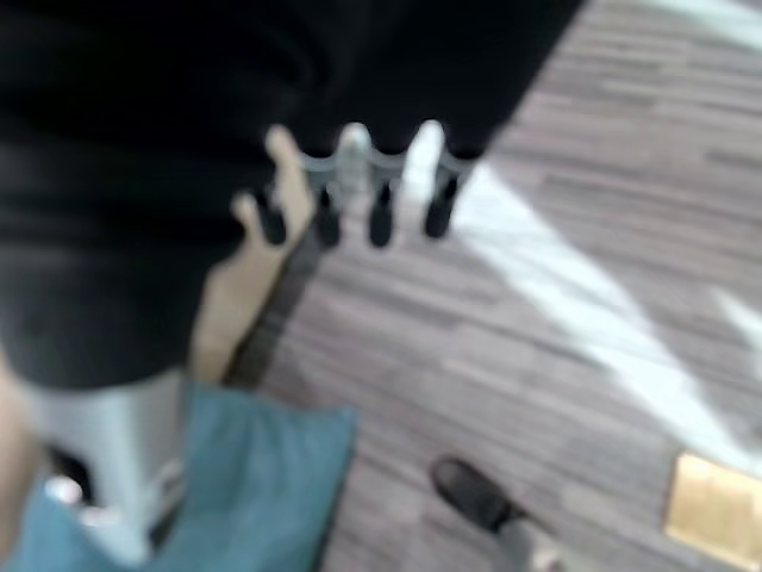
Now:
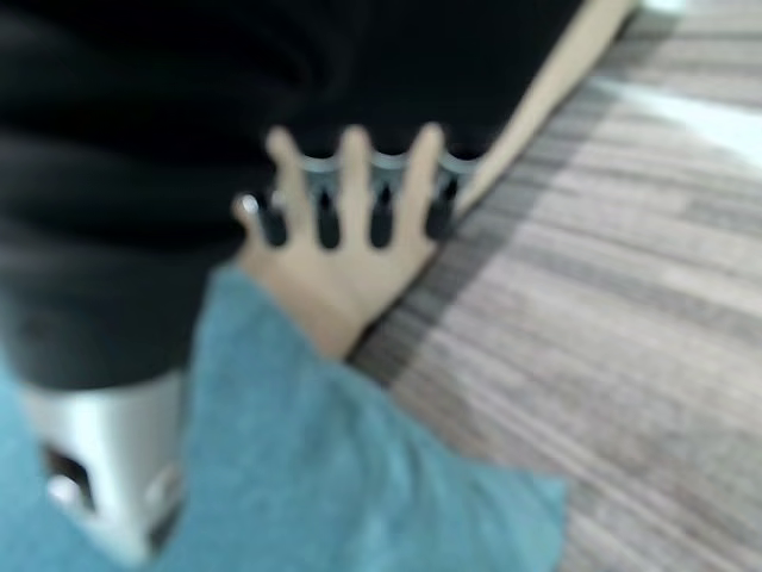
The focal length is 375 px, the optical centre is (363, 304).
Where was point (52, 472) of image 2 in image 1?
on the gripper
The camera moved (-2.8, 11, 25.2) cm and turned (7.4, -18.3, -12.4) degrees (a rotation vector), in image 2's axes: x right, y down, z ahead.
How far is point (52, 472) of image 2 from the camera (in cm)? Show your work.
Same point in image 1: it moves with the camera, so can't triangulate
Estimated depth ~ 7.1 cm
